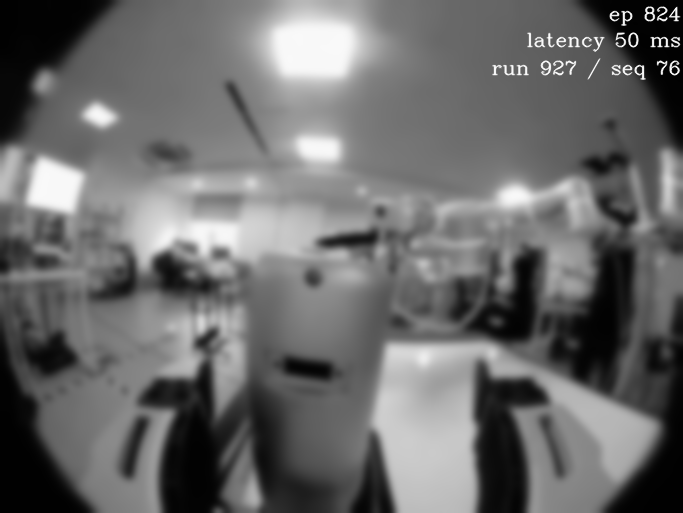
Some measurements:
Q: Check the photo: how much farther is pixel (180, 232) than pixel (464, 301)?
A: 7ft
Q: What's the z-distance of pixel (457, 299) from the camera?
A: 8ft
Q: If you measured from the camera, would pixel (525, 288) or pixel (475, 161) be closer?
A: pixel (525, 288)
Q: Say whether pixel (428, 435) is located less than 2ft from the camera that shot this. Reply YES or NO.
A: YES
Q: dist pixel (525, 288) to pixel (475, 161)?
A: 6ft
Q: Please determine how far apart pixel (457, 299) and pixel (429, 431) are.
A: 8ft
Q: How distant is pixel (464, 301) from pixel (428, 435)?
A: 8ft
